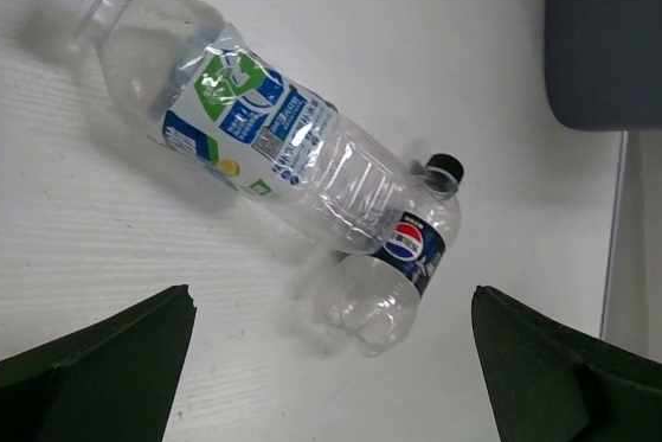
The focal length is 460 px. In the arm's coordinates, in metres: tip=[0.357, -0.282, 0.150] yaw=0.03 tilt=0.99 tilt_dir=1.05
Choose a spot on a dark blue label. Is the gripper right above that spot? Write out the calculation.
Dark blue label: at (415, 247)
Where the gripper would land: (184, 256)
Error right in the image ≈ 0.126 m
Error up in the image ≈ 0.000 m
Image right, in the arm's axes = (cos(yaw), sin(yaw)) = (cos(0.03), sin(0.03)) = (1.000, 0.030)
Image up, in the arm's axes = (-sin(yaw), cos(yaw)) = (-0.030, 1.000)
Move = error right × image right + error up × image up = 0.126 × (1.000, 0.030) + 0.000 × (-0.030, 1.000) = (0.126, 0.004) m
New position = tip + move = (0.357, -0.282) + (0.126, 0.004) = (0.483, -0.278) m
Distance to move = √(0.126² + 0.004²) = 0.126 m
Lined up (within 0.02 m)? 0.126 ≥ 0.02, so no
